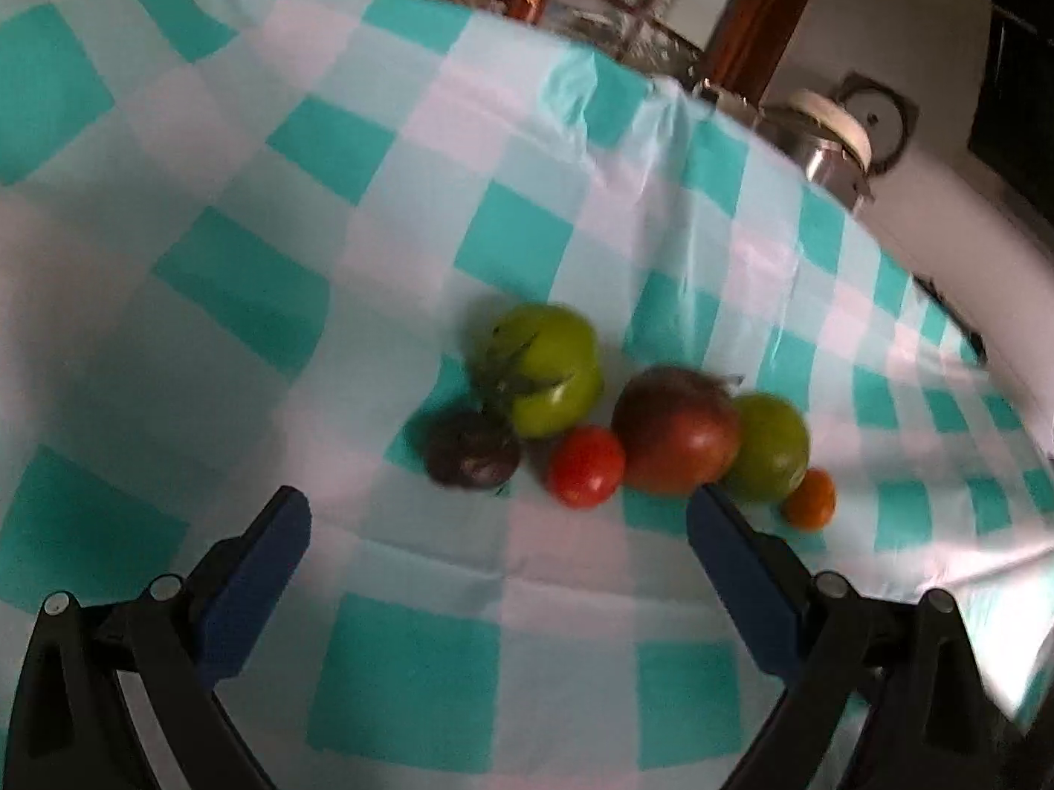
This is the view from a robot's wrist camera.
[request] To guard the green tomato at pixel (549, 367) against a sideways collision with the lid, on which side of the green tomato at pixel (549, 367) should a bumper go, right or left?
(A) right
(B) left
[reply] (A)
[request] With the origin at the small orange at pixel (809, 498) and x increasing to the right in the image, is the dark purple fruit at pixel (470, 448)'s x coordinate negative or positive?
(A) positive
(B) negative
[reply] (B)
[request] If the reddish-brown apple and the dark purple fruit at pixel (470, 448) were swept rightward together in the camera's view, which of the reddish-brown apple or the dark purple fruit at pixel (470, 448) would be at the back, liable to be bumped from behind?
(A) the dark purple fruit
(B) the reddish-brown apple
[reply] (A)
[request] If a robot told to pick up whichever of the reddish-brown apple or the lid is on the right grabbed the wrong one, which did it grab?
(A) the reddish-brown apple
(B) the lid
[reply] (A)
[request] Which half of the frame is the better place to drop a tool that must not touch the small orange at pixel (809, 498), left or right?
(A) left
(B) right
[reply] (A)
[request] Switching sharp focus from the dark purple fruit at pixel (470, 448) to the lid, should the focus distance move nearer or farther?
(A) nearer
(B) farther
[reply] (B)
